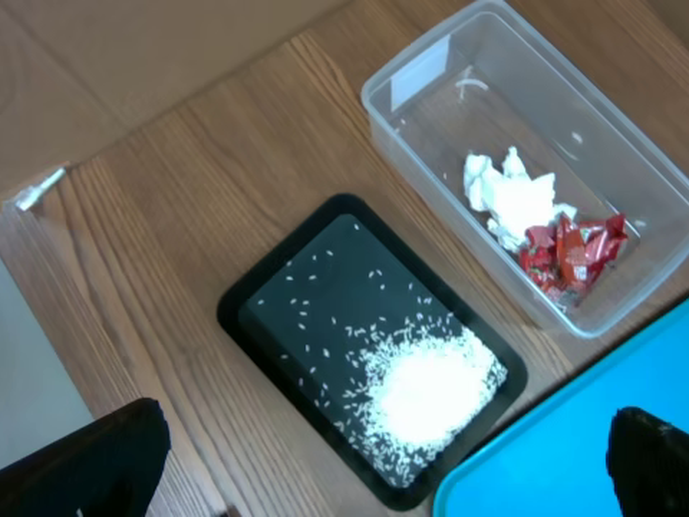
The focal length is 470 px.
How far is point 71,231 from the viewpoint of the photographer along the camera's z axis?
53.3cm

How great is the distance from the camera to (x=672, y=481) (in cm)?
7.1

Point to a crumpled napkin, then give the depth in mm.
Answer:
(511, 187), 470 mm

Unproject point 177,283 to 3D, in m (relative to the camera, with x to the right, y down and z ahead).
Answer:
(-0.176, 0.027, 0.514)

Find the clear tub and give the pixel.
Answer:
(402, 86)

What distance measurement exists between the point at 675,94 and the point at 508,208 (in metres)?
0.284

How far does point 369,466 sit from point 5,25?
1.585ft

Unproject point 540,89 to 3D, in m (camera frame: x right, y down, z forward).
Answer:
(0.211, -0.182, 0.482)

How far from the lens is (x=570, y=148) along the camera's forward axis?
0.499 m

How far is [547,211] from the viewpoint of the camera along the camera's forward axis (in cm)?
46.7

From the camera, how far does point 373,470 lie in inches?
17.96

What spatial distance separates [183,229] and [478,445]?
15.24 inches

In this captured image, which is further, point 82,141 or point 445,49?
point 82,141

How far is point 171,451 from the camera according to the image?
47.6 cm

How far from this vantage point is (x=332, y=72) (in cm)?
56.1

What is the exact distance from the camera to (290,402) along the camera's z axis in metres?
0.476

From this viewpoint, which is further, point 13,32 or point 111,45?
point 111,45

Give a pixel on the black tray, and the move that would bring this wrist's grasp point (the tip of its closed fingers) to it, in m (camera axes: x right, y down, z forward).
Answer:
[273, 310], offset (-0.081, 0.021, 0.404)

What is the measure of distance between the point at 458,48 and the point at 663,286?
34.4cm

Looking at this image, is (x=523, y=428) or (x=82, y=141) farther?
(x=82, y=141)
